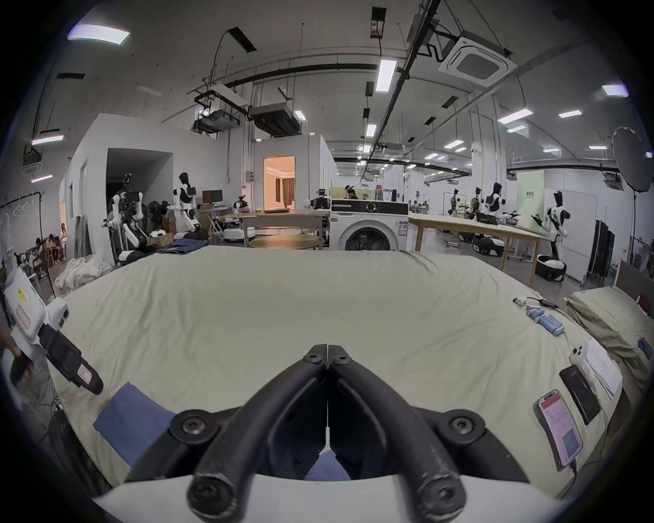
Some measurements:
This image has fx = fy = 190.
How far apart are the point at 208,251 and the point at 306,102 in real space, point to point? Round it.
That's roughly 8.2 metres.
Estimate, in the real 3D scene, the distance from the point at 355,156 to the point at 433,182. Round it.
Close to 3.6 metres.
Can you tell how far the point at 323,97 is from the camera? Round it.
Depth: 5.8 metres.
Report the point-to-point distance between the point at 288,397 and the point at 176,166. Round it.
Around 5.7 metres, point to point.
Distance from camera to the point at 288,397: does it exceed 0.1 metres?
no
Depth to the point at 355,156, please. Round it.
Roughly 7.7 metres.
